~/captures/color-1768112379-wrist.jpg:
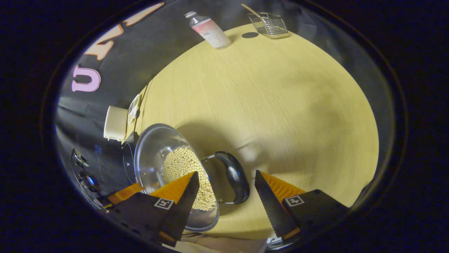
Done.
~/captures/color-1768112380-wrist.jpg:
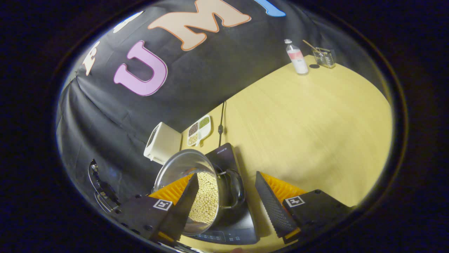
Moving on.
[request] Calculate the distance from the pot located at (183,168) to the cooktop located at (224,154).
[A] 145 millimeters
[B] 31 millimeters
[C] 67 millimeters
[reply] A
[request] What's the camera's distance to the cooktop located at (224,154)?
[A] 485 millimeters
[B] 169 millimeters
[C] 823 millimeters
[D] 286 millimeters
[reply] D
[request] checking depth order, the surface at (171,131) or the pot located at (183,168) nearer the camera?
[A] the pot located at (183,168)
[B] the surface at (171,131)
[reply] A
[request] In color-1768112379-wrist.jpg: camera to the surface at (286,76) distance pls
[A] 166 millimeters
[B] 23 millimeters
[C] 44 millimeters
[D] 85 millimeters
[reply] A
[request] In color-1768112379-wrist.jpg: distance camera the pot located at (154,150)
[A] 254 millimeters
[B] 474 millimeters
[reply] A
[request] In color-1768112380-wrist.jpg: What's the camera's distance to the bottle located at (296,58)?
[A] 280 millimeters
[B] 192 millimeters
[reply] A
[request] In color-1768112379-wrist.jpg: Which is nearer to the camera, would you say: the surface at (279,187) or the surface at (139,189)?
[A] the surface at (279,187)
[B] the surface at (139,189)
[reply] A
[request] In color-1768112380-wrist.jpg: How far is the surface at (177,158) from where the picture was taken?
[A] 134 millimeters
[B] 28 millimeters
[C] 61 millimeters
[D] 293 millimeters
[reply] D
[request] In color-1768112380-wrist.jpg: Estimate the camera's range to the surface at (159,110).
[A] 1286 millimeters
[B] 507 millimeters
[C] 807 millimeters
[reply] B
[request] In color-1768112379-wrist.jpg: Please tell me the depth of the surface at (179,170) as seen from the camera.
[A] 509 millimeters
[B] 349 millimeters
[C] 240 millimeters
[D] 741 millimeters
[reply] C
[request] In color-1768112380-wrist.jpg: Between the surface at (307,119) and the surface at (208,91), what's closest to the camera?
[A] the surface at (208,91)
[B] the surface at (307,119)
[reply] B
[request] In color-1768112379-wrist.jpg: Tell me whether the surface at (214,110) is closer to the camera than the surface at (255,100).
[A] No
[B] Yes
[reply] A
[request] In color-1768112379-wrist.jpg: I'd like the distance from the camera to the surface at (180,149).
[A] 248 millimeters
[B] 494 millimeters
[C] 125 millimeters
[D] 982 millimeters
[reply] A
